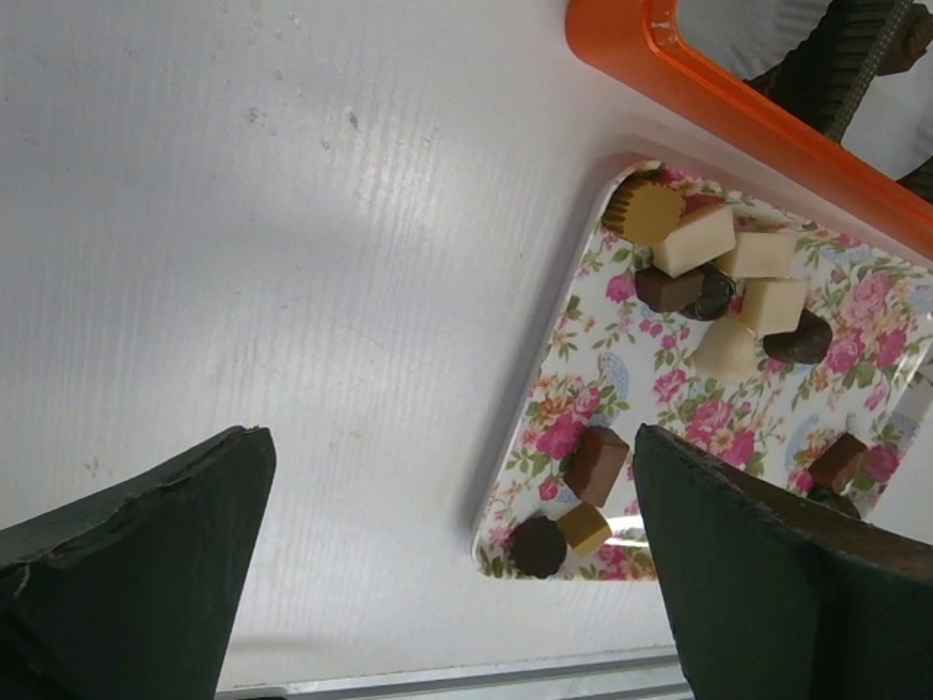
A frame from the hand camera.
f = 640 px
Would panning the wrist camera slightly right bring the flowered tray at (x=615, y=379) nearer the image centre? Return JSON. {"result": "yes"}
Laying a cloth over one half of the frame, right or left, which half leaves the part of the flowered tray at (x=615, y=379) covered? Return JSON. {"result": "right"}
